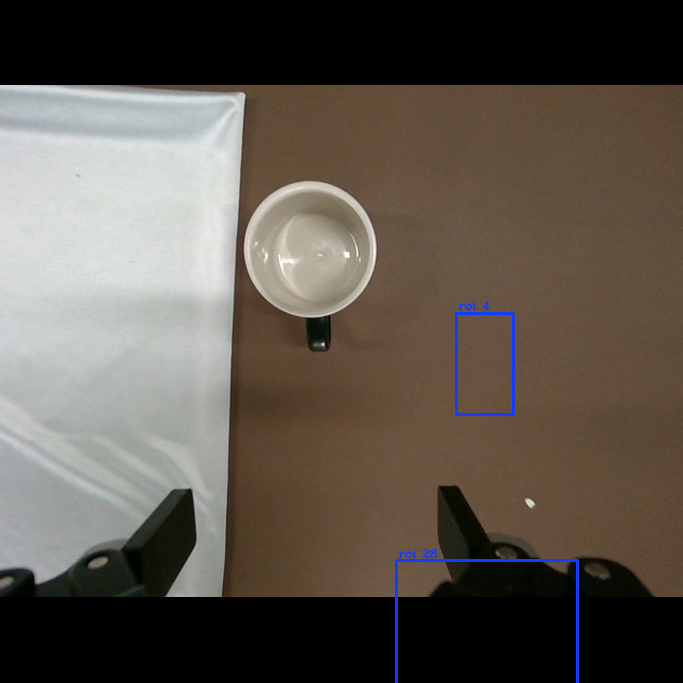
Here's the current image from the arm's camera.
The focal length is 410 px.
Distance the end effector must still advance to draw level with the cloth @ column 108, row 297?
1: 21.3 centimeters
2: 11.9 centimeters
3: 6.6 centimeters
1

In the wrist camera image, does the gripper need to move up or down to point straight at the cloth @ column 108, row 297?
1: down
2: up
2

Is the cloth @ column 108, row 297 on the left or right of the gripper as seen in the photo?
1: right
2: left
2

